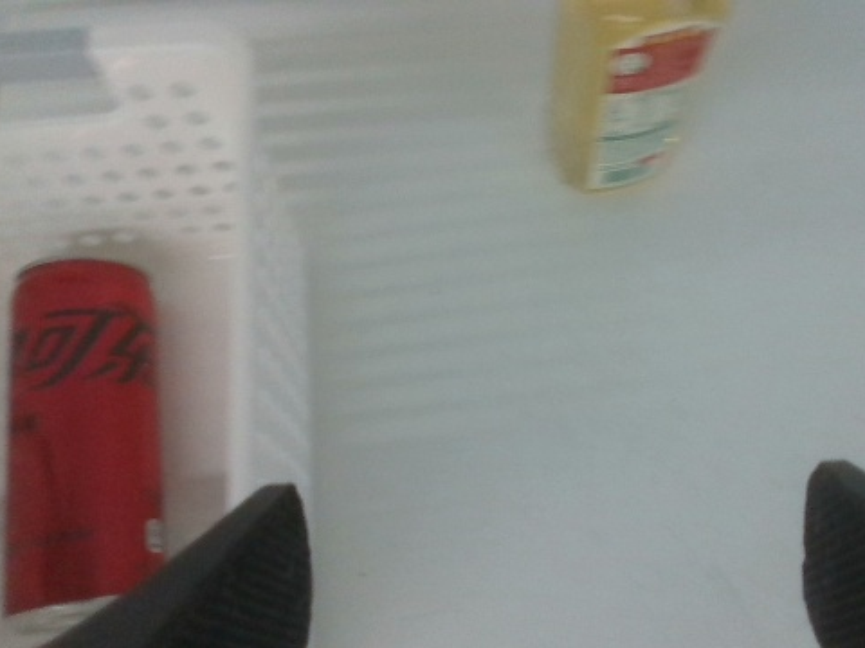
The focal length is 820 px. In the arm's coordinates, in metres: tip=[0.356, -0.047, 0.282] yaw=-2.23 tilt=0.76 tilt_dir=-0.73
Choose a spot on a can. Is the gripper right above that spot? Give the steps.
Can: pixel (80, 432)
Going straight down, the gripper lands at: (519, 622)
Error right in the image ≈ -0.164 m
Error up in the image ≈ 0.066 m
Image right, in the arm's axes = (cos(yaw), sin(yaw)) = (cos(-2.23), sin(-2.23)) = (-0.612, -0.790)
Image up, in the arm's axes = (-sin(yaw), cos(yaw)) = (0.790, -0.612)
Move = error right × image right + error up × image up = -0.164 × (-0.612, -0.790) + 0.066 × (0.790, -0.612) = (0.153, 0.089) m
Target = tip + move = (0.356, -0.047) + (0.153, 0.089) = (0.509, 0.042) m
Length of the move = √(0.153² + 0.089²) = 0.177 m
Lined up (within 0.02 m)? 0.177 ≥ 0.02, so no
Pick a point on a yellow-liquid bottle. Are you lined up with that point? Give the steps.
Yellow-liquid bottle: pixel (638, 90)
Going straight down, the gripper lands at: (519, 622)
Error right in the image ≈ 0.050 m
Error up in the image ≈ 0.205 m
Image right, in the arm's axes = (cos(yaw), sin(yaw)) = (cos(-2.23), sin(-2.23)) = (-0.612, -0.790)
Image up, in the arm's axes = (-sin(yaw), cos(yaw)) = (0.790, -0.612)
Move = error right × image right + error up × image up = 0.050 × (-0.612, -0.790) + 0.205 × (0.790, -0.612) = (0.131, -0.165) m
Target = tip + move = (0.356, -0.047) + (0.131, -0.165) = (0.487, -0.212) m
Length of the move = √(0.131² + (-0.165)²) = 0.211 m
Lined up (within 0.02 m)? 0.211 ≥ 0.02, so no
